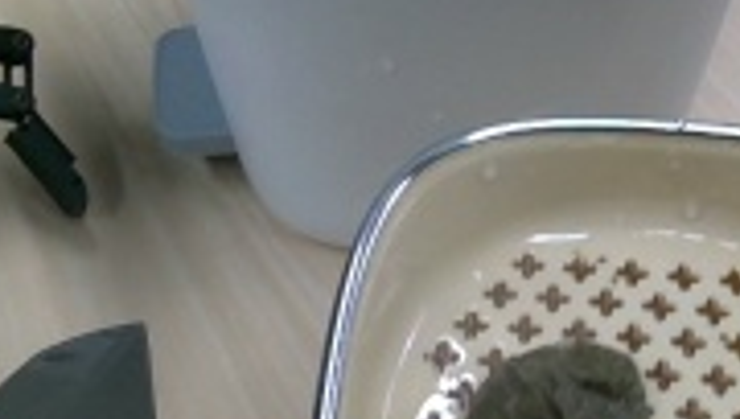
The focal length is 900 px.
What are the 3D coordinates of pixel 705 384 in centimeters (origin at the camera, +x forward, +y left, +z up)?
(19.5, -7.6, -3.9)

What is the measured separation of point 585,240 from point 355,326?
0.231 ft

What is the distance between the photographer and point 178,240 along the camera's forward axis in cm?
36.4

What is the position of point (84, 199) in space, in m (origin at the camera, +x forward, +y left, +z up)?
(0.360, 0.112, 0.003)

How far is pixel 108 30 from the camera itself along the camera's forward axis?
1.475ft

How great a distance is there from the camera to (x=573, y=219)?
22.2cm

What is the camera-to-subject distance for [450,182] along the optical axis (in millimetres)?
210

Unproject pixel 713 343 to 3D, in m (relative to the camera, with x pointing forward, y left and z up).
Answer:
(0.202, -0.080, -0.031)

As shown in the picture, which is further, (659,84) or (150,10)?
(150,10)

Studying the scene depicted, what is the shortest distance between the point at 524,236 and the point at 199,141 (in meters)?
0.173

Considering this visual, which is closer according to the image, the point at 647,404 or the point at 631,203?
the point at 647,404

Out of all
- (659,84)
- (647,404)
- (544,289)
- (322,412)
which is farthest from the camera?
(659,84)

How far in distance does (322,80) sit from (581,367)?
0.132 m

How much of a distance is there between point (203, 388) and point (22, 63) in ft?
0.490

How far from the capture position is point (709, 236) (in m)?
0.219

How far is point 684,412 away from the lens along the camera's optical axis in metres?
0.191

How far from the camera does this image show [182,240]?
0.364 meters

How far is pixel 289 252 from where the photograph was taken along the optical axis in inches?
14.05

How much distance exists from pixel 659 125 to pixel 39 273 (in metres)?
0.251

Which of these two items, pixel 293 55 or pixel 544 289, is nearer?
pixel 544 289

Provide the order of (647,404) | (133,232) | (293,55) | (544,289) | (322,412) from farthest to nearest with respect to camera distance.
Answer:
(133,232) → (293,55) → (544,289) → (647,404) → (322,412)

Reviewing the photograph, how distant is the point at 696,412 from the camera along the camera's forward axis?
0.191m

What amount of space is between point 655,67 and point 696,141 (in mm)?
88
